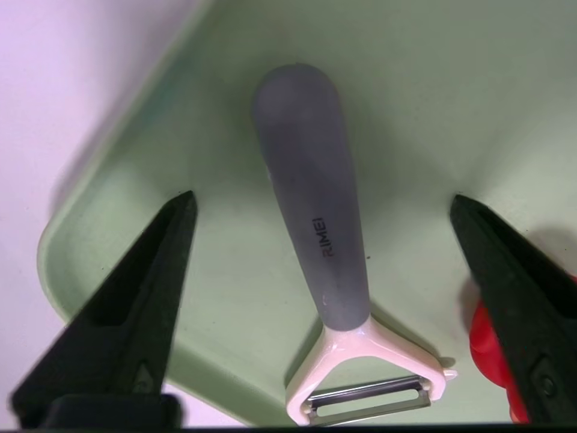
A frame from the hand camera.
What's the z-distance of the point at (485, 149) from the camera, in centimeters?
11.8
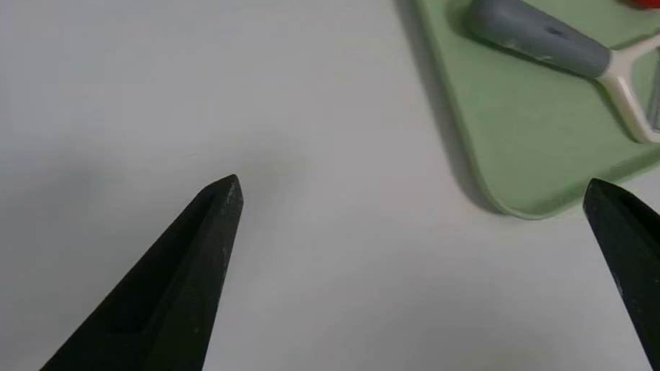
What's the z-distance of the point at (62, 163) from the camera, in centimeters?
20.8
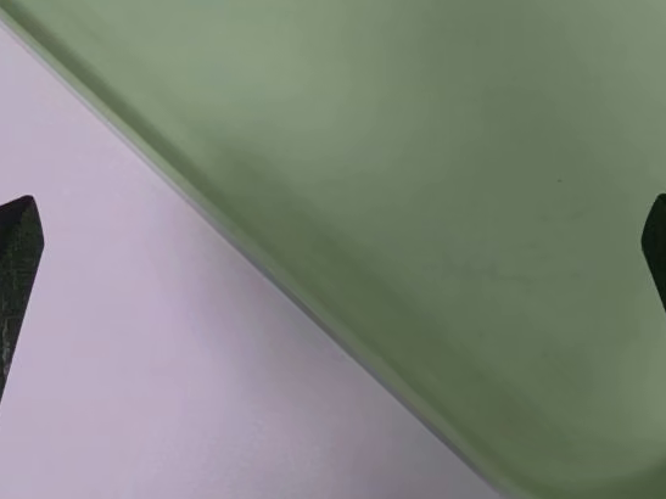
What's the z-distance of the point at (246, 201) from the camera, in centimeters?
23.7
